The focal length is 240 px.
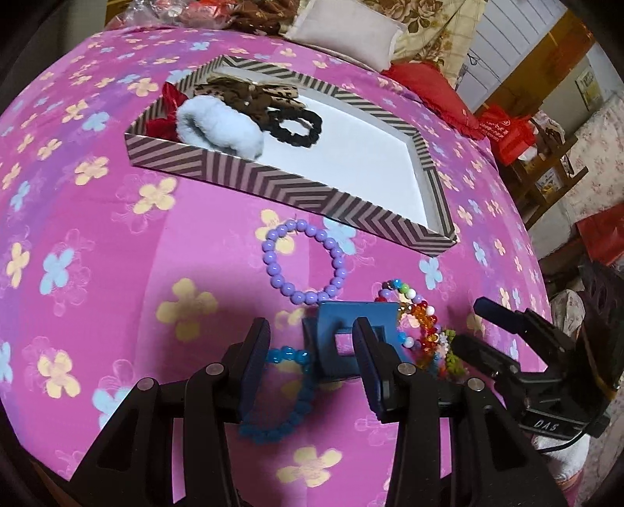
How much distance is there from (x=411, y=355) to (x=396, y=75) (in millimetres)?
882

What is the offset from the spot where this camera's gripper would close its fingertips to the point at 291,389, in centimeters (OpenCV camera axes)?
(-1.4, 4.9, 1.1)

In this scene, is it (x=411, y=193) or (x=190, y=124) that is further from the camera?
(x=411, y=193)

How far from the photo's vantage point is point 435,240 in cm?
21.7

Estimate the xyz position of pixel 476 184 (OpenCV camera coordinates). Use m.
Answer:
(0.371, -0.176, 0.431)

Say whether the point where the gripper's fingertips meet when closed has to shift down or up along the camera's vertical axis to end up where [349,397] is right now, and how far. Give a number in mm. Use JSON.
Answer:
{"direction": "down", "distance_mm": 63}

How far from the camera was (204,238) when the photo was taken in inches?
6.40

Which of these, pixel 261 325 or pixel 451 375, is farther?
pixel 451 375

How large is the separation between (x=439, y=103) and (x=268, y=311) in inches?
32.15

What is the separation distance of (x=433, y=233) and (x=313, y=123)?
0.178m

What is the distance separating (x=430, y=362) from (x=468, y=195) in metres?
0.351

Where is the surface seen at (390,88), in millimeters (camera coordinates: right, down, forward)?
(194, -435, 461)

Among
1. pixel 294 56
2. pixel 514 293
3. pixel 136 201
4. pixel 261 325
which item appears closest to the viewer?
pixel 261 325

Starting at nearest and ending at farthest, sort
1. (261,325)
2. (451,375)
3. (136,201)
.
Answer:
(261,325) → (136,201) → (451,375)

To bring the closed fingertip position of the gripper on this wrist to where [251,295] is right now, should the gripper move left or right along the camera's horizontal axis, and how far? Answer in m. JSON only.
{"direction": "left", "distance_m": 0.042}

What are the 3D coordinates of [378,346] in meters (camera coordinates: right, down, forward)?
(0.027, 0.035, 0.092)

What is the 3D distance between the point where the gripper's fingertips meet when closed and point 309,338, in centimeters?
3.0

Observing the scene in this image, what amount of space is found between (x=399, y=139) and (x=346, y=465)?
430mm

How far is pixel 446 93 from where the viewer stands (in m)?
0.579

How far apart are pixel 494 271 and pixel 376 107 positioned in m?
0.318

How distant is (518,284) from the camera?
33.7cm

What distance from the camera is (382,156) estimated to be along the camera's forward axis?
29.6 cm

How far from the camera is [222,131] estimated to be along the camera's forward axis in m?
0.165

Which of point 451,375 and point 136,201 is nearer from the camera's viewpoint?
point 136,201

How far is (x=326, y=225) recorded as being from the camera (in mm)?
209

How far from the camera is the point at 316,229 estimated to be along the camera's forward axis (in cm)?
19.4

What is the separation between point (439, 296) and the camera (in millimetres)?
228
